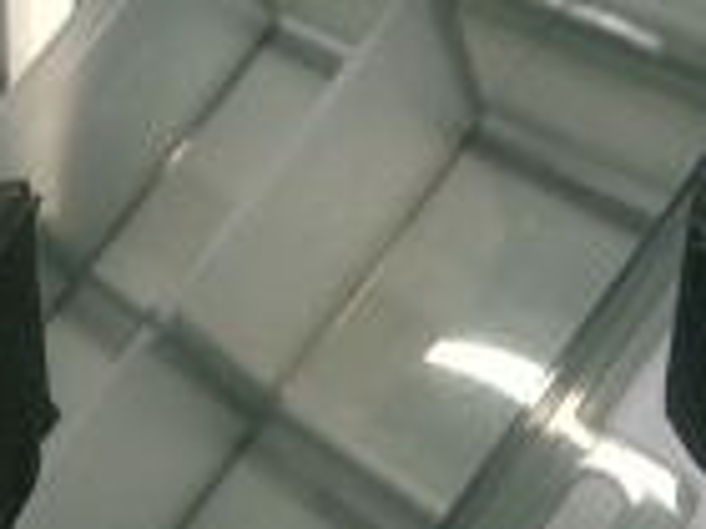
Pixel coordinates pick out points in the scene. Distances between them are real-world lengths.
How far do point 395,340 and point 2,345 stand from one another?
0.100 m

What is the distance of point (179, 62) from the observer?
0.649 ft

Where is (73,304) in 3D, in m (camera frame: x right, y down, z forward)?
(-0.052, 0.008, 0.201)

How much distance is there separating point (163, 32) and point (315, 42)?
0.105 ft

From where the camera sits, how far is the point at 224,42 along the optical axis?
0.205 m

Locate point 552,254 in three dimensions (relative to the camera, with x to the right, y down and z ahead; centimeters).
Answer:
(3.2, -0.2, 17.9)

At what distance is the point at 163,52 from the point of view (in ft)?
0.633

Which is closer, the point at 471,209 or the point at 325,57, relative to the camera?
the point at 471,209

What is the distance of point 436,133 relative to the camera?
0.600 feet

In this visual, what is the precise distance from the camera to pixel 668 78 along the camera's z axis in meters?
0.155

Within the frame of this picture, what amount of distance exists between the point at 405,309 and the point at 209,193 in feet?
0.151

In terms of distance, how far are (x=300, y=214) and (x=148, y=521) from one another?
0.176 ft

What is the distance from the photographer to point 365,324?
0.183 metres

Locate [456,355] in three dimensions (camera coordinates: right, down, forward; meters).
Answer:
(0.016, 0.014, 0.176)

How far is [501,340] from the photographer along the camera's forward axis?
0.574 feet

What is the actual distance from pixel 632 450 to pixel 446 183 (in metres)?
0.055

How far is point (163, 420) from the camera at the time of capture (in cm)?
15.8

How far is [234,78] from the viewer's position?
0.695 feet

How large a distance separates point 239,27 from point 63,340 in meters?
0.067
